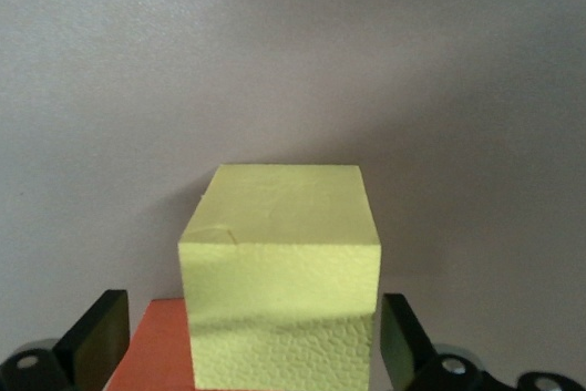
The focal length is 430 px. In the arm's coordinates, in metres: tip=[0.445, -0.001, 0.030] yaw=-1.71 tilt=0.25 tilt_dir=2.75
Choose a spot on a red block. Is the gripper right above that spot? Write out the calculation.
Red block: at (152, 380)
Going straight down, the gripper lands at: (255, 315)
Gap right in the image ~ -0.041 m
Gap up in the image ~ -0.026 m
Image right, in the arm's axes = (cos(yaw), sin(yaw)) = (cos(-1.71), sin(-1.71)) = (-0.139, -0.990)
Image up, in the arm's axes = (-sin(yaw), cos(yaw)) = (0.990, -0.139)
Move = gap right * image right + gap up * image up = -0.041 * (-0.139, -0.990) + (-0.026) * (0.990, -0.139) = (-0.020, 0.044) m
Target = tip + move = (0.445, -0.001) + (-0.020, 0.044) = (0.425, 0.043) m
Length of the move = sqrt((-0.020)**2 + 0.044**2) = 0.048 m
Lined up (within 0.02 m)? 0.048 >= 0.02, so no
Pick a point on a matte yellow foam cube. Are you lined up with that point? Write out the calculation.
Matte yellow foam cube: at (280, 245)
Going straight down, the gripper lands at: (255, 315)
Gap right in the image ~ 0.012 m
Gap up in the image ~ 0.045 m
Image right, in the arm's axes = (cos(yaw), sin(yaw)) = (cos(-1.71), sin(-1.71)) = (-0.139, -0.990)
Image up, in the arm's axes = (-sin(yaw), cos(yaw)) = (0.990, -0.139)
Move = gap right * image right + gap up * image up = 0.012 * (-0.139, -0.990) + 0.045 * (0.990, -0.139) = (0.043, -0.018) m
Target = tip + move = (0.445, -0.001) + (0.043, -0.018) = (0.488, -0.019) m
Length of the move = sqrt(0.043**2 + (-0.018)**2) = 0.047 m
Lined up (within 0.02 m)? 0.047 >= 0.02, so no
